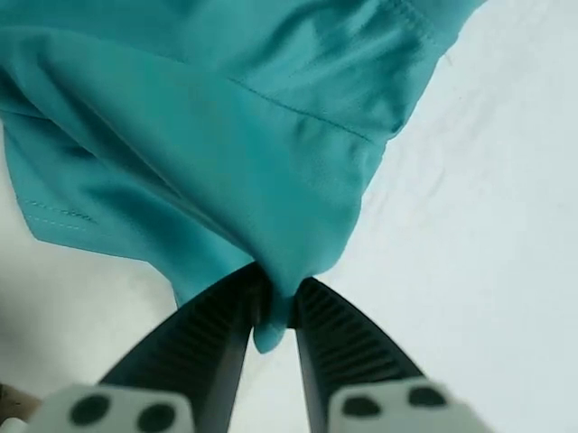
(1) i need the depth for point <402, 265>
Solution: Approximately 205 mm.
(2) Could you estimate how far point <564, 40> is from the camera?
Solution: Approximately 191 mm.
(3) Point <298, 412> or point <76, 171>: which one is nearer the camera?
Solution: Point <76, 171>.
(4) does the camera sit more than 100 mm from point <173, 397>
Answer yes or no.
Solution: No.
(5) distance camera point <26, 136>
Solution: Approximately 153 mm.
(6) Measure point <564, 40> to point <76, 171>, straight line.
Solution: Approximately 223 mm.
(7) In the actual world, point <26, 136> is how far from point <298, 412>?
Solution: Approximately 178 mm.
